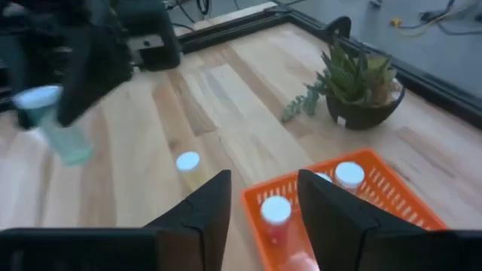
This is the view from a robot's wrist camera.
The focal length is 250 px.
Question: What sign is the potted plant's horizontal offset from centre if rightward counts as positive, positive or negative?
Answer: positive

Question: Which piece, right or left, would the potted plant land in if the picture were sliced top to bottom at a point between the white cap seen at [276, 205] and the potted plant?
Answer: right

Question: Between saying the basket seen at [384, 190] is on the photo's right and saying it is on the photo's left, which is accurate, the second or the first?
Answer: the first

